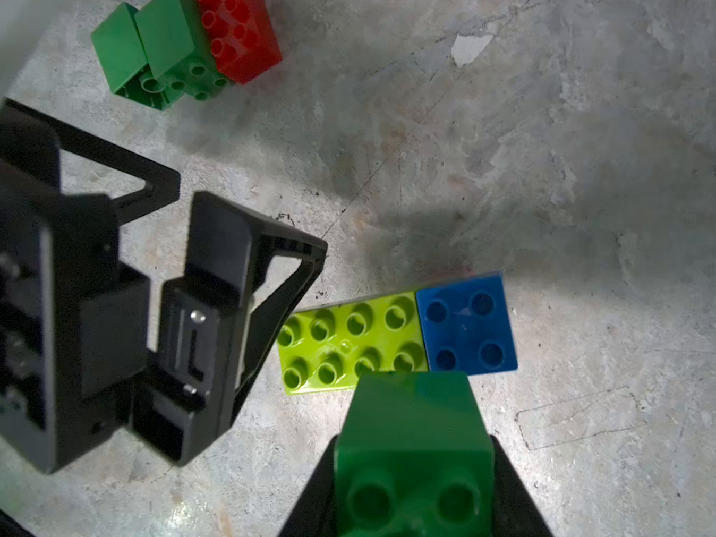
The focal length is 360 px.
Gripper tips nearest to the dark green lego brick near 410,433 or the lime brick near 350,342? dark green lego brick
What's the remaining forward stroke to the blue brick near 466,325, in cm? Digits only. 4.3
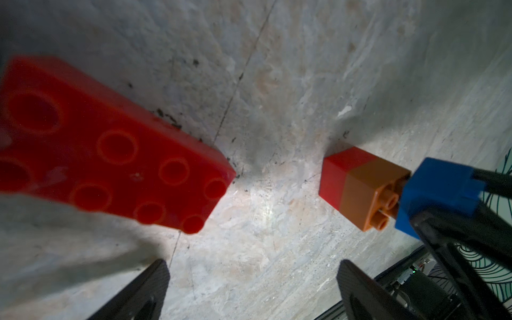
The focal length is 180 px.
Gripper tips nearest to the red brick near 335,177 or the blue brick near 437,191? red brick
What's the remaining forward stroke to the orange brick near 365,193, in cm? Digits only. 2.4
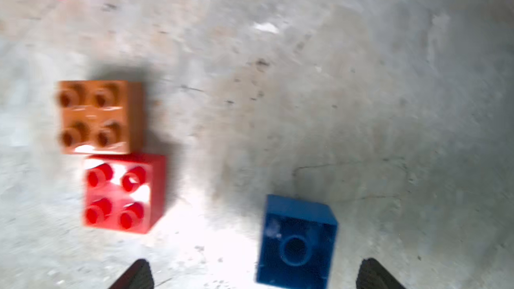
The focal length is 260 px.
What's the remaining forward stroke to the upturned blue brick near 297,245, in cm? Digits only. 2.1
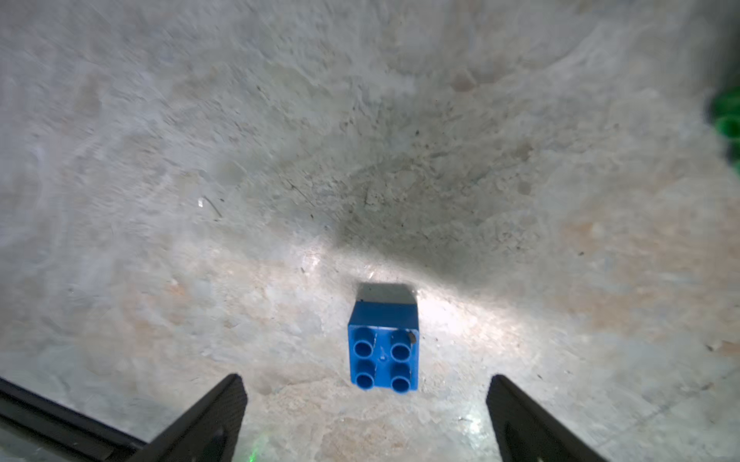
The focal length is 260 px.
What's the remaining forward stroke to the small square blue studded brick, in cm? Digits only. 1.8
